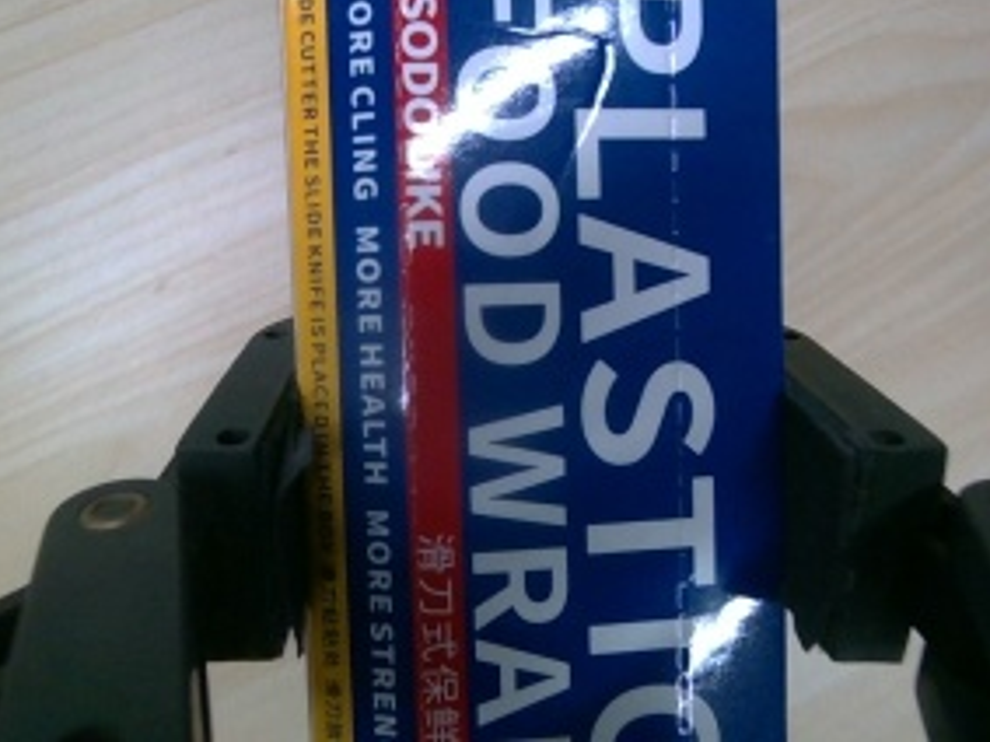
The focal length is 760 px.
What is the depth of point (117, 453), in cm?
18.4
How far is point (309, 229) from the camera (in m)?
0.082
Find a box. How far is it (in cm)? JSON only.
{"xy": [533, 43], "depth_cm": 8.1}
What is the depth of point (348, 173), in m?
0.081
